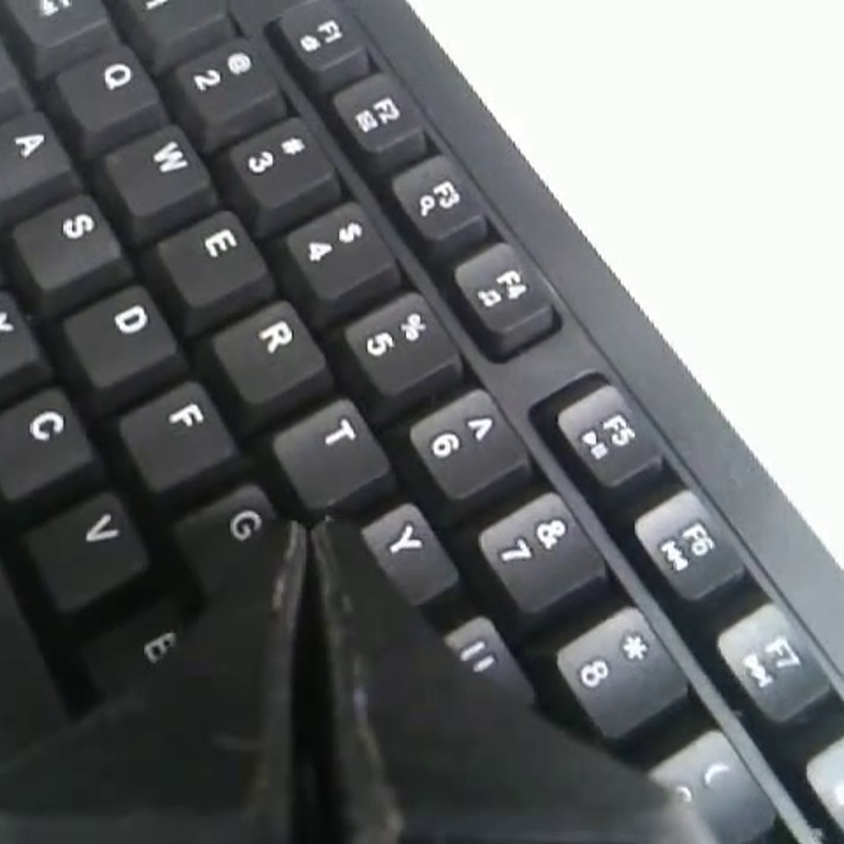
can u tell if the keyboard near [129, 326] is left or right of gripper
Left.
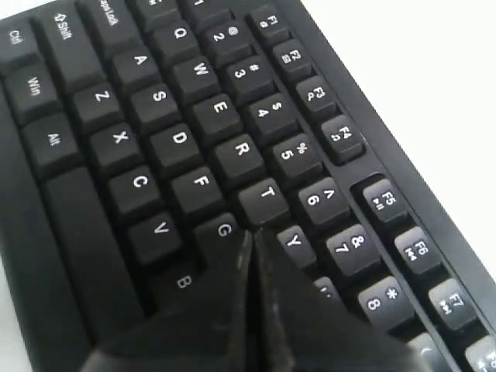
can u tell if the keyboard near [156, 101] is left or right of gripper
Left.
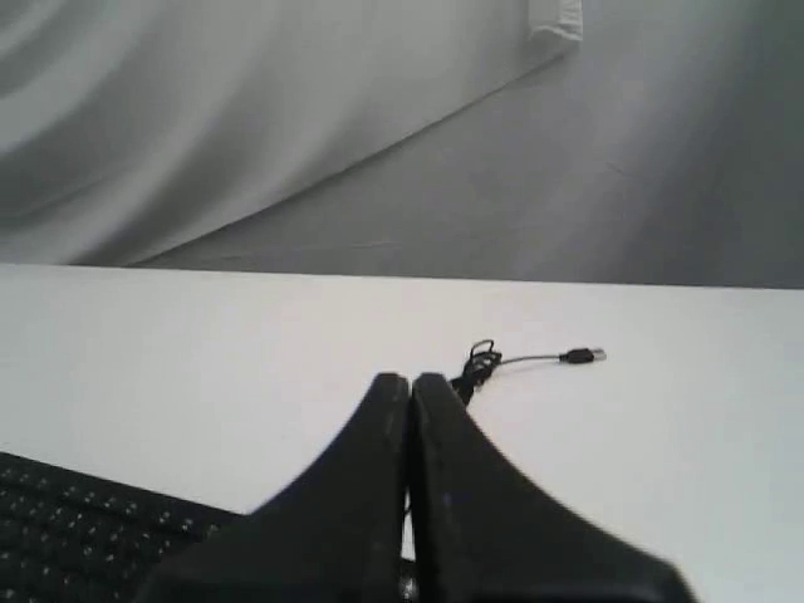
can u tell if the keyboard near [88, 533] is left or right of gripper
Left.
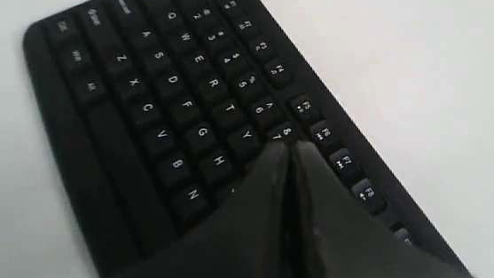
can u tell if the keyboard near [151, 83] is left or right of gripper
Left.
